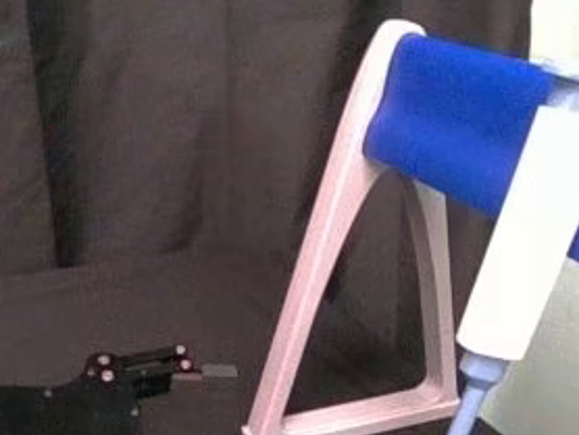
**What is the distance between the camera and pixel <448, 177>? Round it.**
43 cm

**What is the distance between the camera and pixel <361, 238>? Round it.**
92 cm

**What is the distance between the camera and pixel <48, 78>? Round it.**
74 cm

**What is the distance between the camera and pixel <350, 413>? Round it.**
58 cm

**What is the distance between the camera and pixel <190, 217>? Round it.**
86 cm

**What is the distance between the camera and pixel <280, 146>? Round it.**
85 cm

